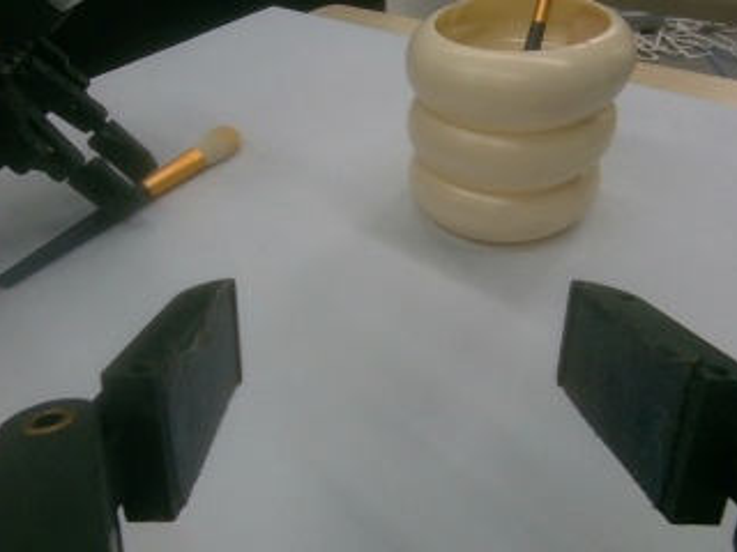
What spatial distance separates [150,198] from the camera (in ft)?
1.060

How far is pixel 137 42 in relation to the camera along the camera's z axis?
647 millimetres

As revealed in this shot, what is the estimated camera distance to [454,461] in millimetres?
187

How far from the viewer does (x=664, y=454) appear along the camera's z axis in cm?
7.5

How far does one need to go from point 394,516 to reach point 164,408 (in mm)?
133

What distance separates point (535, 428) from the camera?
194mm

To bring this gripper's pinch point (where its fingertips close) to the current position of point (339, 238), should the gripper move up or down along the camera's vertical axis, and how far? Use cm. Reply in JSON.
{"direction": "up", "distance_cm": 2.8}

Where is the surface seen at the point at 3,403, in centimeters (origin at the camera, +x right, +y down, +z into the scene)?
(-16.5, 5.8, 21.9)

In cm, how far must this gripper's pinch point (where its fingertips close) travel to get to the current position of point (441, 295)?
13.8

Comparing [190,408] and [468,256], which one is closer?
[190,408]

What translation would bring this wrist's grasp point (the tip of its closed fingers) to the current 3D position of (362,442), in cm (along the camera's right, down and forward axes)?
(-0.8, 5.9, 8.3)

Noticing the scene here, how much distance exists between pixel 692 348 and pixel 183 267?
9.92 inches

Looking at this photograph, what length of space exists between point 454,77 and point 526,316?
0.367ft

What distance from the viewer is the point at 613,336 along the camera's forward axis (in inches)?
3.43

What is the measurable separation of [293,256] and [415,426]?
12.1 centimetres

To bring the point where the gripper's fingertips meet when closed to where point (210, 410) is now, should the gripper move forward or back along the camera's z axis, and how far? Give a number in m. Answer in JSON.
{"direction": "back", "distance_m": 0.029}

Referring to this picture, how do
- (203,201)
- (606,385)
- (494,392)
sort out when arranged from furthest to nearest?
(203,201), (494,392), (606,385)

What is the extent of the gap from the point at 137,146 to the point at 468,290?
235mm

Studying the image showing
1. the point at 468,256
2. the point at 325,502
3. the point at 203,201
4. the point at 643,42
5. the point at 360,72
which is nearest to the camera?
the point at 325,502

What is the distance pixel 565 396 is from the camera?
7.99 inches

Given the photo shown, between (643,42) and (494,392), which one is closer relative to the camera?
(494,392)

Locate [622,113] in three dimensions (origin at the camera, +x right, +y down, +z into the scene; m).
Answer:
(0.182, -0.116, 0.361)

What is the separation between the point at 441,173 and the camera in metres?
0.255

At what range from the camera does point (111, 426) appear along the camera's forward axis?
65 mm

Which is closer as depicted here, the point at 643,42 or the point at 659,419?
the point at 659,419

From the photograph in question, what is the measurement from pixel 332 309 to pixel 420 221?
8.0 centimetres

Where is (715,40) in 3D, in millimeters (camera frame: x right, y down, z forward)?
(1387, -946, 2032)
